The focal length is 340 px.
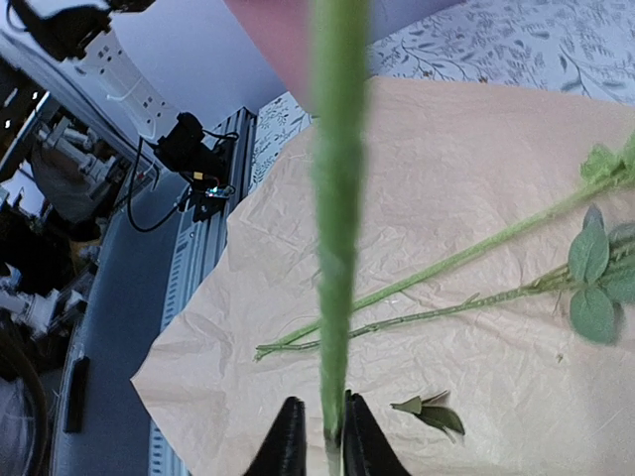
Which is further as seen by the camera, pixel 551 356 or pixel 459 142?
pixel 459 142

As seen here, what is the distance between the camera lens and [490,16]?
42.5 cm

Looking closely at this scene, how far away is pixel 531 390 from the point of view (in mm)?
180

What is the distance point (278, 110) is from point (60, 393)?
0.807 m

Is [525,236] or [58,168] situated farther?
[58,168]

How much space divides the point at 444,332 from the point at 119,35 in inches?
30.63

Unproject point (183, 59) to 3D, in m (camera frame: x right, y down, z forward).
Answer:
(-0.286, -0.373, 0.603)

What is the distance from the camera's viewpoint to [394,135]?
36.2 centimetres

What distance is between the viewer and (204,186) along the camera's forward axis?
1.763 ft

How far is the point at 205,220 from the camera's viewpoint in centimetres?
52.9

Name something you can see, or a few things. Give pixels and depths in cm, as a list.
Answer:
- loose green leaf (429,412): 20.9 cm
- pink vase (273,35): 39.2 cm

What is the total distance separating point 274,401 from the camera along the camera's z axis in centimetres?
28.8

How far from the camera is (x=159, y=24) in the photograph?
1.755 feet

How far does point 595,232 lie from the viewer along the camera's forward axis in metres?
0.175

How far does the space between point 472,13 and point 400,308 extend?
520mm

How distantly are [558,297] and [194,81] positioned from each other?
0.740 m

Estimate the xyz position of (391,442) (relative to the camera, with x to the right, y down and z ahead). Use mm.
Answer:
(51, 147, 207)

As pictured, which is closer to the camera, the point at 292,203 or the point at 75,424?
the point at 292,203
